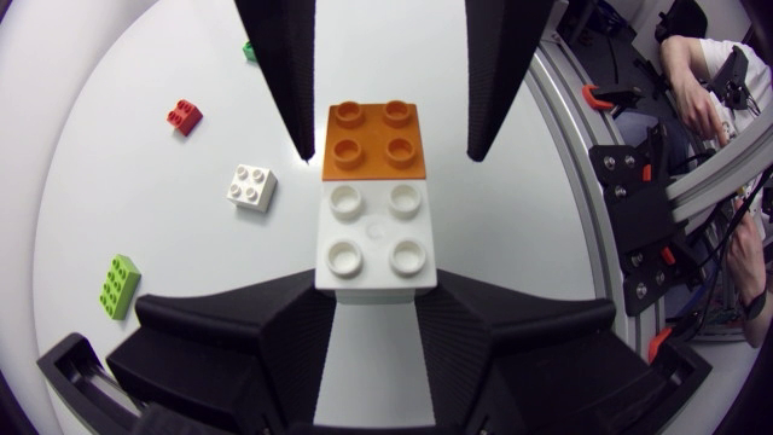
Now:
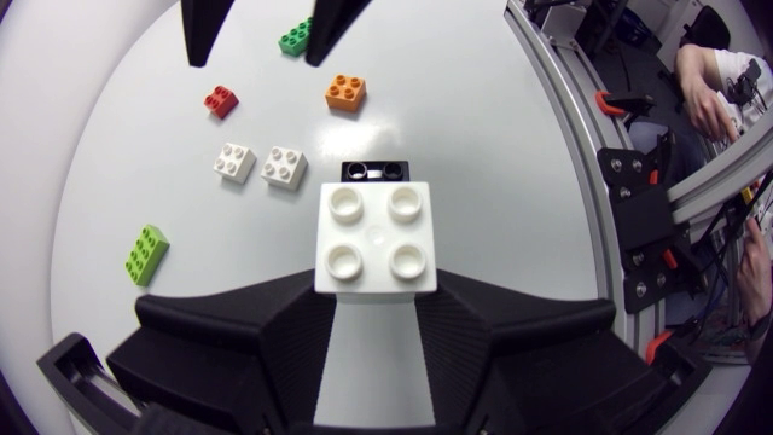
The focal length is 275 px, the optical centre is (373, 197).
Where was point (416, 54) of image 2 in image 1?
[390, 55]
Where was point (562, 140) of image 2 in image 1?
[550, 140]
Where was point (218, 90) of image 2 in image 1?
[180, 104]
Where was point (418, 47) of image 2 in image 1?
[392, 47]
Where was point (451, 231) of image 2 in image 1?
[437, 247]
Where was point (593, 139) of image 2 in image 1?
[584, 137]
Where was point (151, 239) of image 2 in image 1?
[122, 271]
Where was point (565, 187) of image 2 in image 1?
[557, 190]
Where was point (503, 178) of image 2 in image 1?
[490, 185]
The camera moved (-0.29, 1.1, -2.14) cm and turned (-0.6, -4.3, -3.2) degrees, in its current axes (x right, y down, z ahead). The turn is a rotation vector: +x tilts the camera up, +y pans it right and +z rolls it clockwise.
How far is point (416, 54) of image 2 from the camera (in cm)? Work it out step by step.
In image 1: (390, 55)
Lens distortion: too large to triangulate
Estimated depth: about 29.7 cm
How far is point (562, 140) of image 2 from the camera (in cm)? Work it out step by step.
In image 1: (550, 140)
Lens distortion: too large to triangulate
Estimated depth: about 24.6 cm
